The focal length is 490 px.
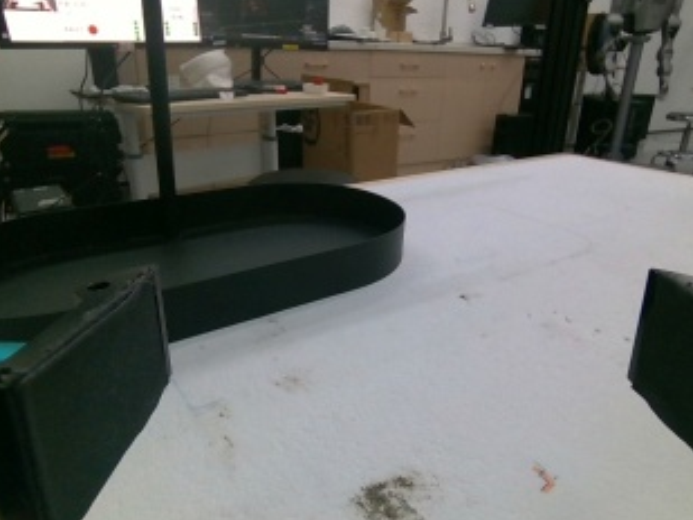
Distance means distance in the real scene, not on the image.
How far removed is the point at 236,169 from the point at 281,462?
2005 mm

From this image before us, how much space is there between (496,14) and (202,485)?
344.9 cm

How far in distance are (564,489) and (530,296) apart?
0.149 m

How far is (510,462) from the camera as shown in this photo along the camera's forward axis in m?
0.175

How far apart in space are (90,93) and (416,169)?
209.9 centimetres

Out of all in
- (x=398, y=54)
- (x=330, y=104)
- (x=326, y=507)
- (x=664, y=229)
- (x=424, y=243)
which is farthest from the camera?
(x=398, y=54)

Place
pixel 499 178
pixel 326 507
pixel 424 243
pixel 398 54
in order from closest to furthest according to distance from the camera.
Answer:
pixel 326 507 < pixel 424 243 < pixel 499 178 < pixel 398 54

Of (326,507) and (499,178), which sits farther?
(499,178)

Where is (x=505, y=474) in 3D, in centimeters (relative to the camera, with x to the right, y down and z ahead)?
(5.6, 7.5, 17.0)

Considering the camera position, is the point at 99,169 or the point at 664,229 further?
the point at 99,169

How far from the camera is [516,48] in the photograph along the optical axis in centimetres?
323.4

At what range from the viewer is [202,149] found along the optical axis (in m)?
1.956

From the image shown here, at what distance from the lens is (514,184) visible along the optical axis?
1.830 feet

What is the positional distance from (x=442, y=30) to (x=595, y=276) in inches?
128.83

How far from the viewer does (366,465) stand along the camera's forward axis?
17.4cm

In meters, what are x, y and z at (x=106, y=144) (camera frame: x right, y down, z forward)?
(-1.227, -0.591, 2.488)

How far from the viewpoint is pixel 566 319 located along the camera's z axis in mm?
273

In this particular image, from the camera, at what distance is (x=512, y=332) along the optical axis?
0.259 metres

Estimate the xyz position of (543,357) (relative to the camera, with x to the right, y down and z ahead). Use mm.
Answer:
(97, 48, 237)

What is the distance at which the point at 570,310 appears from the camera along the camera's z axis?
0.926ft

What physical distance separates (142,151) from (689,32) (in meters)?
4.039

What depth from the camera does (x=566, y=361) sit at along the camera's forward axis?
0.235 metres
